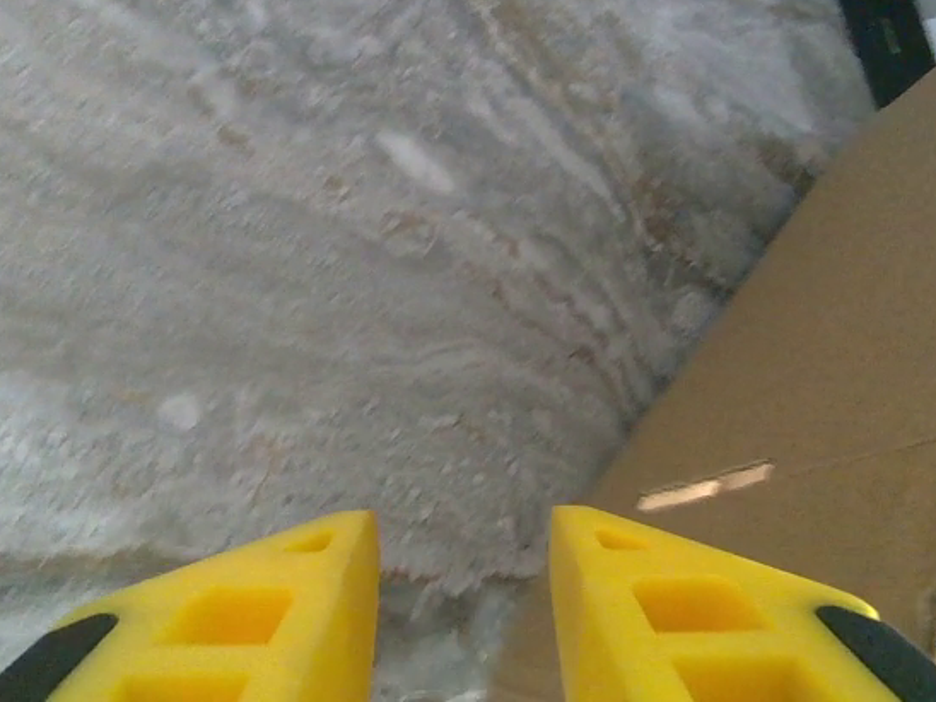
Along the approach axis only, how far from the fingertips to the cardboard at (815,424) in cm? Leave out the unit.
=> 7.0
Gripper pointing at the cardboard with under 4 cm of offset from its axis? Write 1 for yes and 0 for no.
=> 0
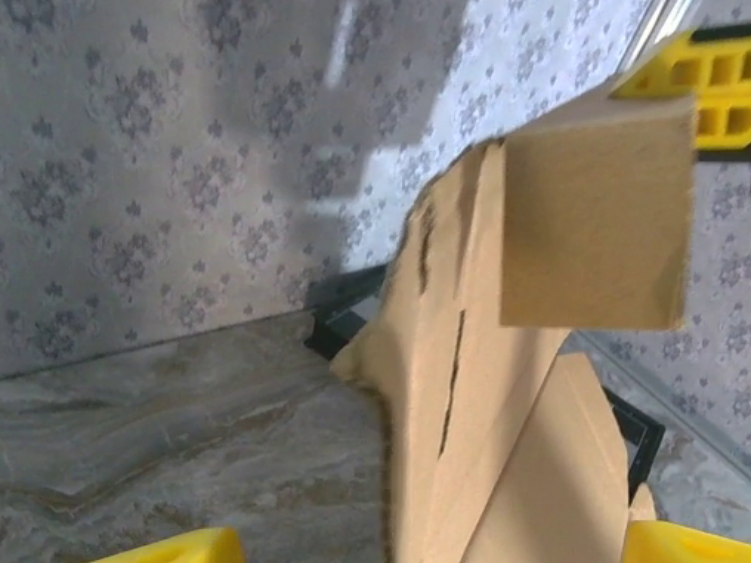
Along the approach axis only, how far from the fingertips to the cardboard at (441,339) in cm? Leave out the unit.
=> 5.6
